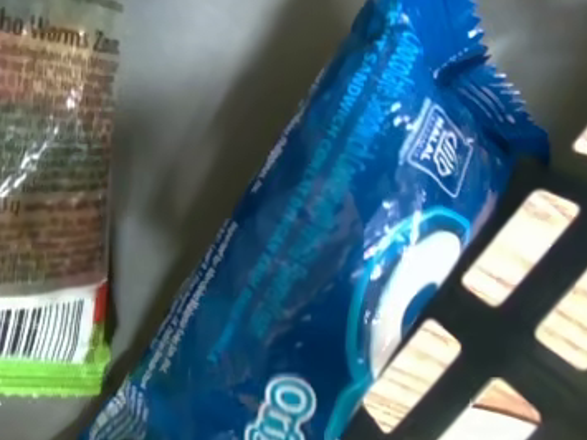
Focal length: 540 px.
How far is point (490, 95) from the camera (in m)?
0.09
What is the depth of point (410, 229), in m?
0.08
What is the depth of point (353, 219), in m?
0.08
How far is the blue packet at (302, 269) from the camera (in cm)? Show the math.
Actual size ≈ 3.5 cm
Edges: (228, 220), (402, 335)
Apparent size = √((402 - 228)² + (335 - 220)²) = 209 px
Depth = focal length × actual size / apparent size = 540 × 3.5 / 209 = 9.0 cm
